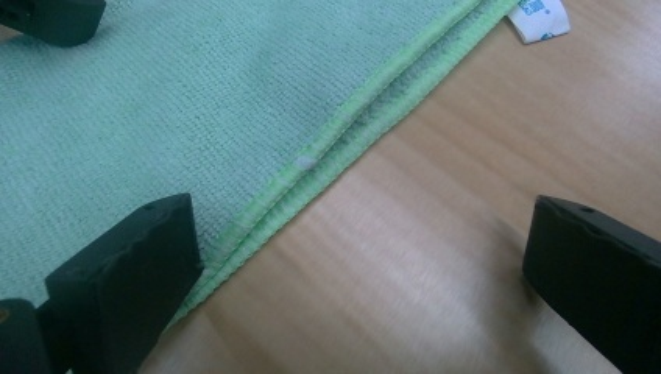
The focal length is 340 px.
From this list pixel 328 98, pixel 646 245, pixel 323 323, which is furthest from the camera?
pixel 328 98

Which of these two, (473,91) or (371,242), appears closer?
(371,242)

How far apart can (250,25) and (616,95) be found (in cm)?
13.7

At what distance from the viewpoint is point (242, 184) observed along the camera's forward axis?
10.5 cm

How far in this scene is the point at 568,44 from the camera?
0.433 ft

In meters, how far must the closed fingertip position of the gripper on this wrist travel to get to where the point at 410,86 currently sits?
0.05

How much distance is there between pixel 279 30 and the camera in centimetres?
12.7

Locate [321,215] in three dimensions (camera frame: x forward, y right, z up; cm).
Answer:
(10.5, -0.2, -0.9)

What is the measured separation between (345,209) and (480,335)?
0.05m

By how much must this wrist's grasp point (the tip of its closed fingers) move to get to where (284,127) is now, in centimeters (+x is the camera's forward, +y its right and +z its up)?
(0.0, -2.4, 2.6)

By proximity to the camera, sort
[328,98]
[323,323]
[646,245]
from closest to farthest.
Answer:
[646,245]
[323,323]
[328,98]

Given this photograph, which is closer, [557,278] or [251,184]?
[557,278]

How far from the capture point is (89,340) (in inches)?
2.11

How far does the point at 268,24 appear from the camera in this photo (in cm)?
12.8

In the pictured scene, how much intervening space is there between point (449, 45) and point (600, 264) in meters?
0.09

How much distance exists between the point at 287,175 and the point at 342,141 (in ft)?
0.07

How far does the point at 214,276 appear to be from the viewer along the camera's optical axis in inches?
3.80

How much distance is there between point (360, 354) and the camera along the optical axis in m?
0.09

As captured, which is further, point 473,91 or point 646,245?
point 473,91

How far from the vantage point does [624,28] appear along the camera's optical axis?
0.14 m

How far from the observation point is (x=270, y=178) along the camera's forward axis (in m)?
0.10

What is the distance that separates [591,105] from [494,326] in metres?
0.09

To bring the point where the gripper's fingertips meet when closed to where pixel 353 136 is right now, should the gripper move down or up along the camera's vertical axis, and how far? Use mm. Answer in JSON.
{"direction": "up", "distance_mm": 23}

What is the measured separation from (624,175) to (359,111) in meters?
0.09

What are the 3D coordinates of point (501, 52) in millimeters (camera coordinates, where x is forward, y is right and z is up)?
(131, 66, 52)

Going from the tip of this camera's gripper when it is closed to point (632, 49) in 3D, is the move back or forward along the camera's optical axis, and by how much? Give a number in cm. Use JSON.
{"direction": "forward", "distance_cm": 1.8}

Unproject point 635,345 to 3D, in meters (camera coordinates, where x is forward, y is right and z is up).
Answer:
(0.059, 0.053, -0.028)
